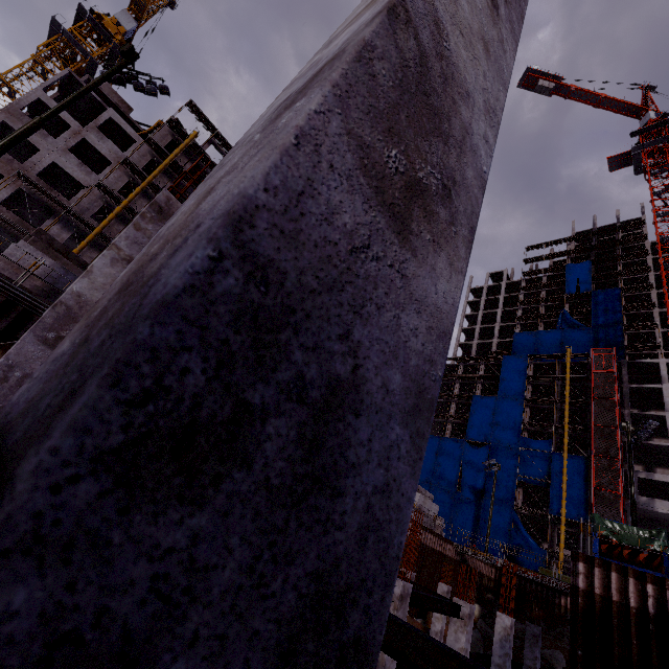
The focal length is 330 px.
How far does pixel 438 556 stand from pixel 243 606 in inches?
1408

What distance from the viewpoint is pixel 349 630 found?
0.52 m

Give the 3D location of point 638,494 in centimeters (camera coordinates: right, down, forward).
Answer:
(3609, 1907, 3975)

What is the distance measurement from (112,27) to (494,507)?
8365cm

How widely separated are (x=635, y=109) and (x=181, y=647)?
90836 mm

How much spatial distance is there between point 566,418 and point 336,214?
189ft

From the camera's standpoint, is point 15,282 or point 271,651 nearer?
point 271,651

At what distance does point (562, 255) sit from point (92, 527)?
3387 inches

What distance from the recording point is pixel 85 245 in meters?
30.0

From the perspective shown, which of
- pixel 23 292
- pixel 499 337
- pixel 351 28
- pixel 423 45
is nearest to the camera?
pixel 423 45

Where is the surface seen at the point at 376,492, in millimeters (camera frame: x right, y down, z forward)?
(75, 282, 595)

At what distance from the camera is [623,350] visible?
169 ft

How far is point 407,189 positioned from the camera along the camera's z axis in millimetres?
759

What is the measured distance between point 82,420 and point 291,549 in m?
0.31

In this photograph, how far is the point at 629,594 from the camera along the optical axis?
12.2m

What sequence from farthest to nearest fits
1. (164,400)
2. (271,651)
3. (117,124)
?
(117,124)
(271,651)
(164,400)

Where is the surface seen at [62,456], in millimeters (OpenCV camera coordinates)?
(-234, 104, 287)

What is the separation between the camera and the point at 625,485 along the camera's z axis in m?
43.9

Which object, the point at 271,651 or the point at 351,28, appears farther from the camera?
the point at 351,28

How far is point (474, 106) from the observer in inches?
44.9

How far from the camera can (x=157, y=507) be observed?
1.11 ft

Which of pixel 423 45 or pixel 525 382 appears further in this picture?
pixel 525 382

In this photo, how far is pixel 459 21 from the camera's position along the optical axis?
3.60 feet
